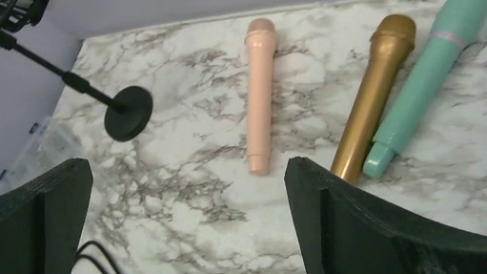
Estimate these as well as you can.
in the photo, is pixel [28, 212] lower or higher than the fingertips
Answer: lower
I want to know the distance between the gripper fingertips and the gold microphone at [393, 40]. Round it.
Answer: roughly 37 centimetres
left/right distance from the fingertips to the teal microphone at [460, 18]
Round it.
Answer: right by 28 centimetres
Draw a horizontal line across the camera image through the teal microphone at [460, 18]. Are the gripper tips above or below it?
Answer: below
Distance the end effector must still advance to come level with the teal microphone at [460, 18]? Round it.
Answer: roughly 25 centimetres
